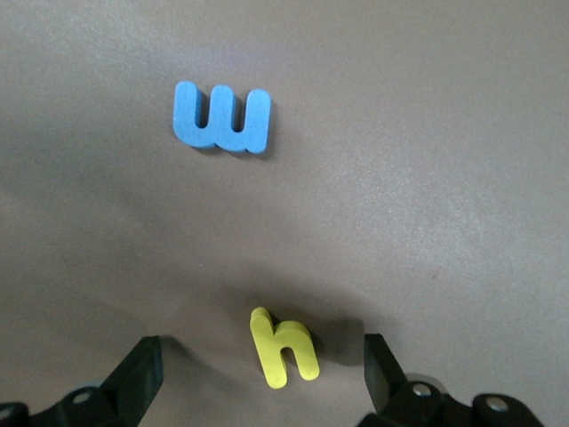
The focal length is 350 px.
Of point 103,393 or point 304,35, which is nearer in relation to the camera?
point 103,393

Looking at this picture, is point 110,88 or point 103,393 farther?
point 110,88

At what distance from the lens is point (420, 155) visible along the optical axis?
14.3 centimetres

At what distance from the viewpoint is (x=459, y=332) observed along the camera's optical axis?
0.152 meters

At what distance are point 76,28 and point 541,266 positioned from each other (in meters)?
0.219

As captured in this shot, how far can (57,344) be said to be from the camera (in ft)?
0.489

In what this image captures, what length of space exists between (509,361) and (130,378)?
0.525 feet

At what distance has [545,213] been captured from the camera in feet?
0.483

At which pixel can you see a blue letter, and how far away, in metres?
[221, 117], 0.133 metres

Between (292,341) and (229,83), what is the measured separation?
4.30 inches

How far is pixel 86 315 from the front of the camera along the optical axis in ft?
0.485

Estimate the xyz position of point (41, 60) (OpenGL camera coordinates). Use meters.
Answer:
(-0.098, 0.061, -0.136)

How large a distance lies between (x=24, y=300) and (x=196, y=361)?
7.9cm

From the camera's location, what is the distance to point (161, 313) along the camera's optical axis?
0.148 m

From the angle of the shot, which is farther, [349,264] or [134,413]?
[349,264]

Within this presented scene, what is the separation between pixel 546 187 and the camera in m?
0.146

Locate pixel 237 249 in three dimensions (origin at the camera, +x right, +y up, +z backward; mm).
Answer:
(-21, -15, -146)

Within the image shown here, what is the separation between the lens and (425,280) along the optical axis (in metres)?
0.149
